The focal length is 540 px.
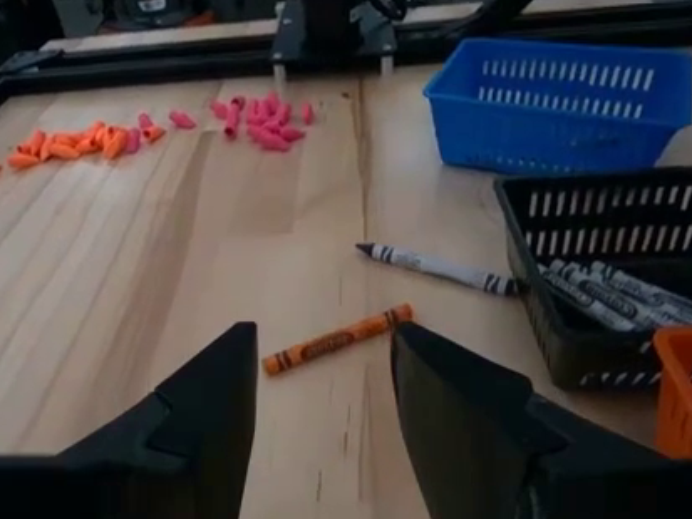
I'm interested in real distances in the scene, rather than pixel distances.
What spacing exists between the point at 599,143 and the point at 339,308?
0.190 metres

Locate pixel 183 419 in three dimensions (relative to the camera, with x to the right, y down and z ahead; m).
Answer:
(-0.020, 0.019, 0.064)

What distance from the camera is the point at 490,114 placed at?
0.359 meters

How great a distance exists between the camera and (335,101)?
50.2 centimetres

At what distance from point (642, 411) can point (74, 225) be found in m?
0.359

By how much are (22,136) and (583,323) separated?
0.497 m

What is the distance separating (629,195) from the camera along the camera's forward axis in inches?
11.67

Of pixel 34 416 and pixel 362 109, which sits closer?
pixel 34 416

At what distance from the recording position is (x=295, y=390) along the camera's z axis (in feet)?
0.855

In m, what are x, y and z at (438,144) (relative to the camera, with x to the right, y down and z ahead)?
(0.064, -0.082, 0.395)

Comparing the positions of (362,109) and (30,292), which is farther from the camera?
(362,109)

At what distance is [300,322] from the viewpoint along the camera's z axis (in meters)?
0.295

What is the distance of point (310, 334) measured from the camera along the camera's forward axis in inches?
11.36

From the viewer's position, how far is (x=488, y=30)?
0.537 metres

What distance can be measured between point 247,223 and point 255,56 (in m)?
0.277

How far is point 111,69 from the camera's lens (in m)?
0.560

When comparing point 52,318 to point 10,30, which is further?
point 10,30

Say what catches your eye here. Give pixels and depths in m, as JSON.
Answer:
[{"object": "black tray", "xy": [684, 268], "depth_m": 0.310}]
